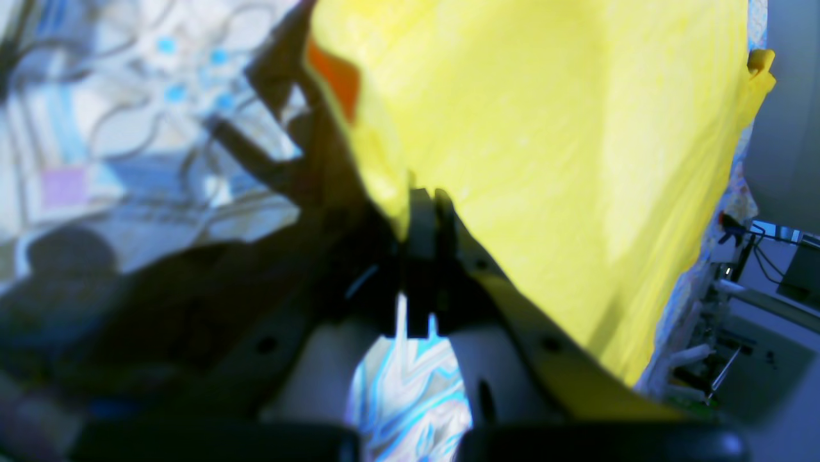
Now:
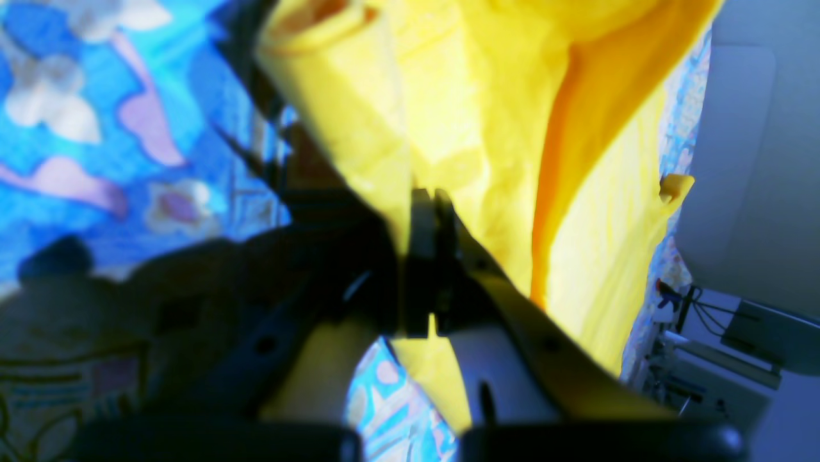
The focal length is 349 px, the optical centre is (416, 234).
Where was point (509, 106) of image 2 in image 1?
out of view
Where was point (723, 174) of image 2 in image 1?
[807, 90]
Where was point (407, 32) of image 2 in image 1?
out of view
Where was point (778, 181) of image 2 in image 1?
out of view
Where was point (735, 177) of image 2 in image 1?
out of view
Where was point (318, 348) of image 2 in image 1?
on the gripper
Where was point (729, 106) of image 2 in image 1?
out of view
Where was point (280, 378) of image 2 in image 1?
on the gripper
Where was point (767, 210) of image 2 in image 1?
out of view
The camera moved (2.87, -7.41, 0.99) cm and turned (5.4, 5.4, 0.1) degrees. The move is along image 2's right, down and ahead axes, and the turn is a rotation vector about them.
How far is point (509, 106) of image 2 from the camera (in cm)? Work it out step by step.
Same point in image 1: out of view, so can't triangulate
Depth ≈ 14.7 cm
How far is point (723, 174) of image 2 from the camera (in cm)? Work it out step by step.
Same point in image 1: (807, 90)
Lens distortion: too large to triangulate
Depth ≈ 63.2 cm
